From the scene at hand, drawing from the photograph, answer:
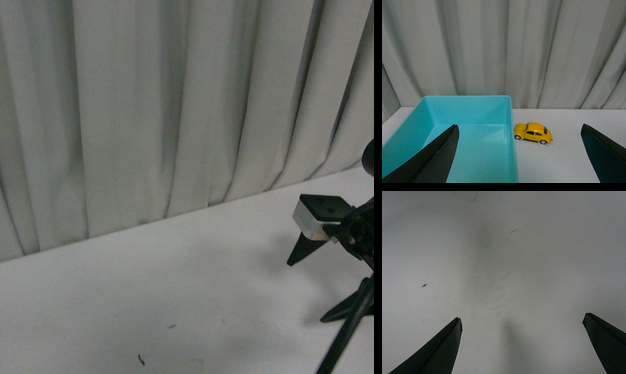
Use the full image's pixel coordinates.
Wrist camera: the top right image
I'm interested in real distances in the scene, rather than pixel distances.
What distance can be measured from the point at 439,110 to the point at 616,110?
23.94 inches

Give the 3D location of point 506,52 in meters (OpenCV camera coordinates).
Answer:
(0.008, -0.119, 0.439)

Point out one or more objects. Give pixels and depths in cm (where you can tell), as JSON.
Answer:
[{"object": "desk", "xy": [573, 152]}, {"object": "teal bin", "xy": [510, 114], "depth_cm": 36.7}, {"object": "yellow beetle toy", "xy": [533, 132], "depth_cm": 40.1}, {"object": "turquoise bin", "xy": [470, 110]}, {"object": "curtain", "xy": [535, 57], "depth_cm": 43.7}]

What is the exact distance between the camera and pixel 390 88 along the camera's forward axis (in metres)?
0.494

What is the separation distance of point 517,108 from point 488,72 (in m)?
0.173

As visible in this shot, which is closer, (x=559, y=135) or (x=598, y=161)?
(x=598, y=161)

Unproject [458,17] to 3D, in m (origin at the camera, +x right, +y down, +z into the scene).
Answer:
(-0.113, -0.189, 0.376)

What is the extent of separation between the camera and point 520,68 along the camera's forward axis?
45.5 centimetres

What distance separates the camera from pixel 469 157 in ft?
1.224

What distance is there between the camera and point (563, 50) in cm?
41.3

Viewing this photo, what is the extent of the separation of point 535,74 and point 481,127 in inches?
9.13

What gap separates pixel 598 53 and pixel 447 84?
459mm

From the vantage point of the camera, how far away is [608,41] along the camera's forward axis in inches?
16.46

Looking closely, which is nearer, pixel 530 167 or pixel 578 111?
pixel 530 167

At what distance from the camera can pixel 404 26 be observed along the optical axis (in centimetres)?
39.3

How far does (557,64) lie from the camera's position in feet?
1.439

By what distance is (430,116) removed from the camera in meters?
0.440

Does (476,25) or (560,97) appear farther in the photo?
(560,97)
